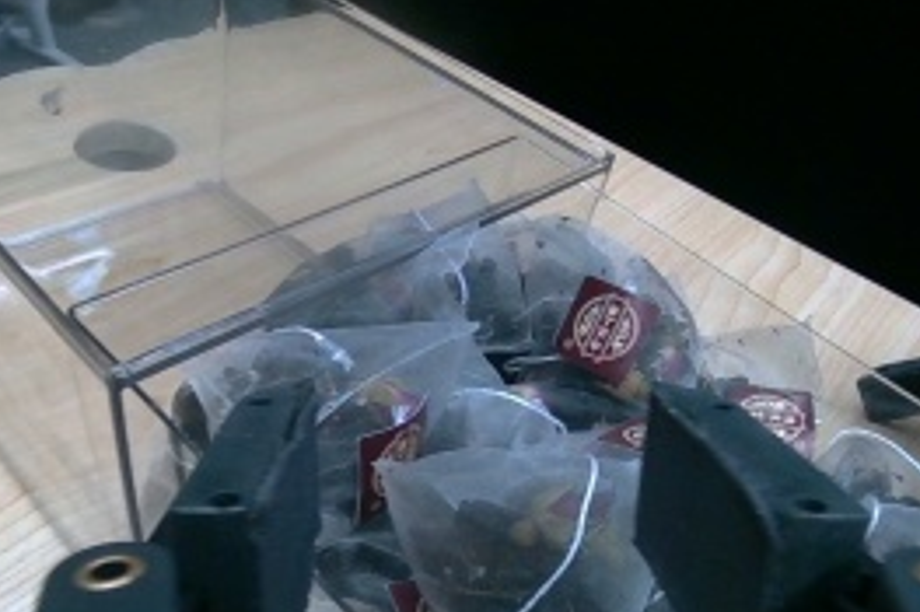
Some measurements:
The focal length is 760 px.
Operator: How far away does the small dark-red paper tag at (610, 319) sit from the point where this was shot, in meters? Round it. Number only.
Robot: 0.18
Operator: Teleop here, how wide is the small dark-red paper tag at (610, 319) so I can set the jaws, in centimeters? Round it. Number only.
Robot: 2
